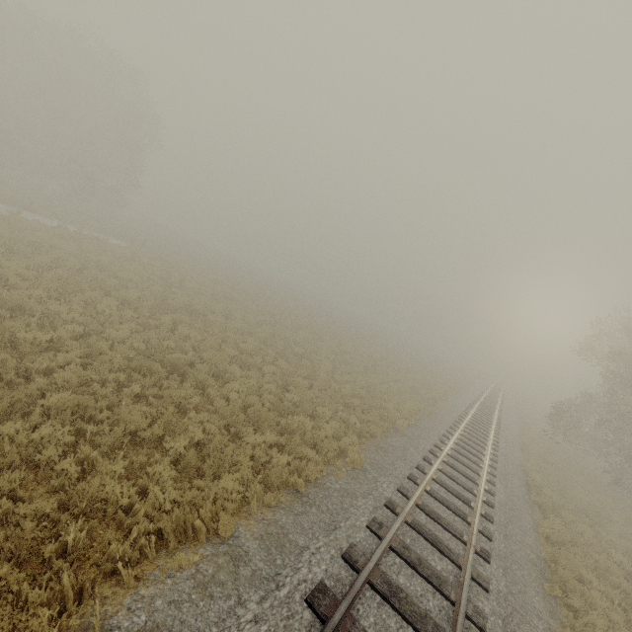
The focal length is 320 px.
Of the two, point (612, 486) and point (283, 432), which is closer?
point (283, 432)

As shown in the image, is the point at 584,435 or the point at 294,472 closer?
the point at 294,472

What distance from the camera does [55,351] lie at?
882cm

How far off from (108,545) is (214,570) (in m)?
1.72

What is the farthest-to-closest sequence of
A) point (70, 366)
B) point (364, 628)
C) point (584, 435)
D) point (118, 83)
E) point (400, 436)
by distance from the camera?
1. point (118, 83)
2. point (584, 435)
3. point (400, 436)
4. point (70, 366)
5. point (364, 628)

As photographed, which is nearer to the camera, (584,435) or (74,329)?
(74,329)

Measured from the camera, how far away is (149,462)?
654 cm

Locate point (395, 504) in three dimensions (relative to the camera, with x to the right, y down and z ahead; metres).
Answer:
(2.00, 4.72, 7.93)

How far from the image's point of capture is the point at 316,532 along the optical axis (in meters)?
6.20

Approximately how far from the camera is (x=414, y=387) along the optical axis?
23484 mm

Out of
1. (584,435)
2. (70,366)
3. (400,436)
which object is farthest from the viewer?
(584,435)

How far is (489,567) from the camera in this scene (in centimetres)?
732

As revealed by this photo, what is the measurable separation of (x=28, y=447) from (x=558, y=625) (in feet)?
37.5

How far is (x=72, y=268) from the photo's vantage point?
15.2m

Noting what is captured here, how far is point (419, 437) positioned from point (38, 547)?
12.9 metres

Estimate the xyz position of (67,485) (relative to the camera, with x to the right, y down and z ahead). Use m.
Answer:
(-4.15, 2.83, 5.28)

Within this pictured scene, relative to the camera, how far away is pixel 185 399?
9.26 m

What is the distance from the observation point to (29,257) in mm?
14250

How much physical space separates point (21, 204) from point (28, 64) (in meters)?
17.9
